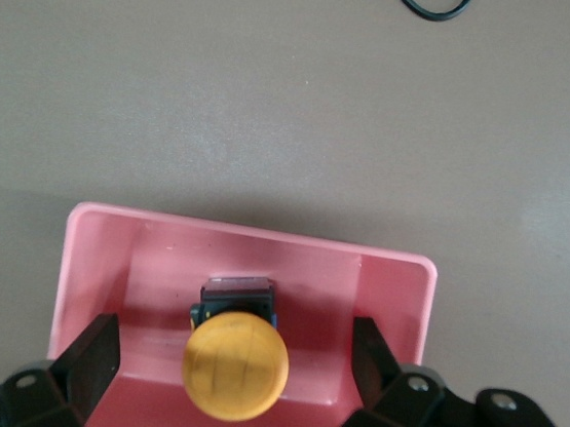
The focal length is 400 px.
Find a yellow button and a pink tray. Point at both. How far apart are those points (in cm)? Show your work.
Yellow button: at (236, 354), depth ≈ 14.0 cm
Pink tray: at (138, 265), depth ≈ 21.7 cm
Gap across the image ≈ 6.1 cm
Depth gap = 21.7 − 14.0 = 7.7 cm
Total distance = √(gap across the image² + depth gap²) = √(6.1² + 7.7²) = 9.8 cm
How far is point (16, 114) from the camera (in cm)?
21.5
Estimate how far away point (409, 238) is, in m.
0.228
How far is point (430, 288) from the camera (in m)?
0.155
